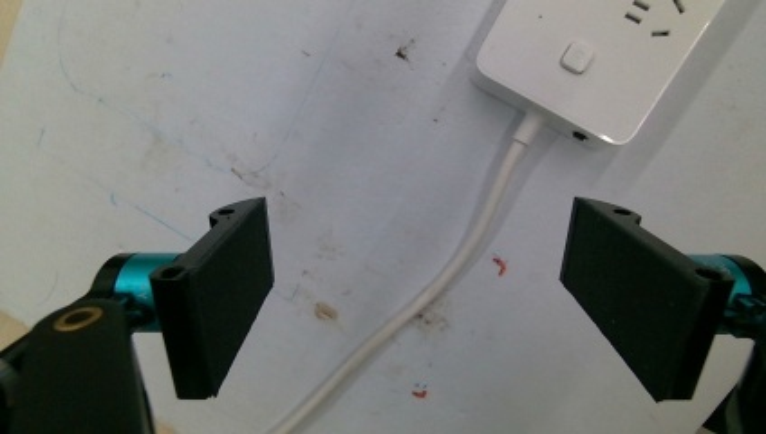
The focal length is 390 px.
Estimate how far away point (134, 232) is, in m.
0.265
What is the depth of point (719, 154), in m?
0.206
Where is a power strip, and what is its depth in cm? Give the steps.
Pixel: (580, 58)
Endpoints: (479, 72), (676, 72)
Size in pixels = 676 - 479 = 197 px
Physical size ~ 9.0 cm
Depth = focal length * physical size / size in pixels = 390 * 9.0 / 197 = 17.8 cm
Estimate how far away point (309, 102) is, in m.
0.238
